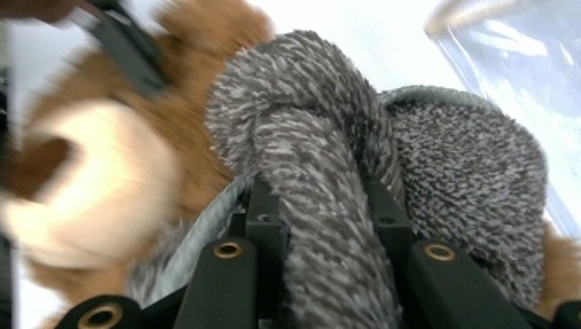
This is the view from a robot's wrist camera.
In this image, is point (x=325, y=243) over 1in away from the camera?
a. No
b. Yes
b
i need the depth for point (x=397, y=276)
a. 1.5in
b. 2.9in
b
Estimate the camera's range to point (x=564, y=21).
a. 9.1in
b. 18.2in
a
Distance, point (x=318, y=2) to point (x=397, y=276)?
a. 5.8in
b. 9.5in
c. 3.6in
b
